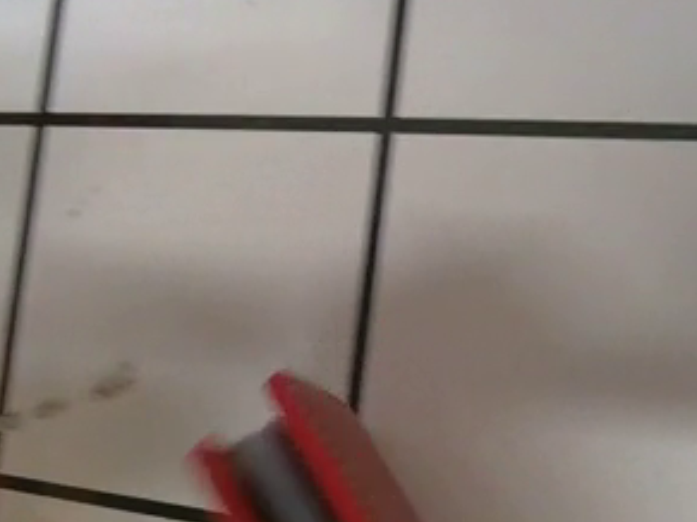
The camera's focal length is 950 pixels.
Comparing the spot at pixel 372,367 with the card holder at 300,487, the object at greater depth is the spot at pixel 372,367.
The spot at pixel 20,484 has a depth from the camera of 9.7 inches.
Measured from the camera, the spot at pixel 324,94 is 9.4 inches away.
The segment joining the card holder at 300,487 and the spot at pixel 20,484 has a length of 4.6 inches.
